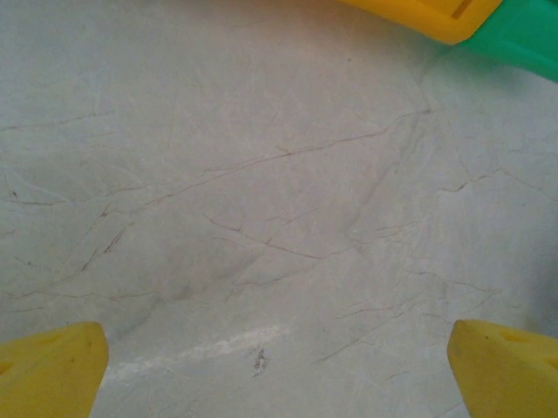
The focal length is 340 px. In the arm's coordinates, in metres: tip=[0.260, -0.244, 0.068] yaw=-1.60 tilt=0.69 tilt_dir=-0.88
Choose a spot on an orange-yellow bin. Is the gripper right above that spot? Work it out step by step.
Orange-yellow bin: at (448, 21)
Spot straight below the gripper: (211, 297)
Error right in the picture ≈ 0.088 m
Error up in the picture ≈ 0.112 m
Picture right, in the arm's axes = (cos(yaw), sin(yaw)) = (cos(-1.60), sin(-1.60)) = (-0.029, -1.000)
Picture up, in the arm's axes = (-sin(yaw), cos(yaw)) = (1.000, -0.029)
Move = error right * picture right + error up * picture up = 0.088 * (-0.029, -1.000) + 0.112 * (1.000, -0.029) = (0.109, -0.091) m
Goal = tip + move = (0.260, -0.244) + (0.109, -0.091) = (0.369, -0.335) m
Distance to move = sqrt(0.109^2 + (-0.091)^2) = 0.142 m
Lined up (within 0.02 m)? 0.142 >= 0.02, so no
